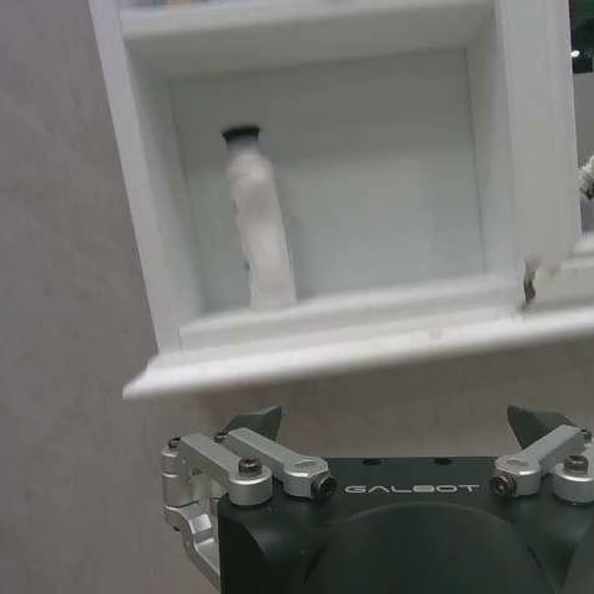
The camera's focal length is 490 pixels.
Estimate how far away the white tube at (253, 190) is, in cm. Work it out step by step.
Physical span ≈ 16.4 cm
Opposite edges: (242, 125), (275, 307)
Span in pixels = √((275 - 242)² + (307 - 125)²) = 185 px
Depth = focal length × physical span / span in pixels = 490 × 16.4 / 185 = 43.4 cm
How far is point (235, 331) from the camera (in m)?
0.426
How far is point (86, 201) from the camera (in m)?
0.491
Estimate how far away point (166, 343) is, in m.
0.415
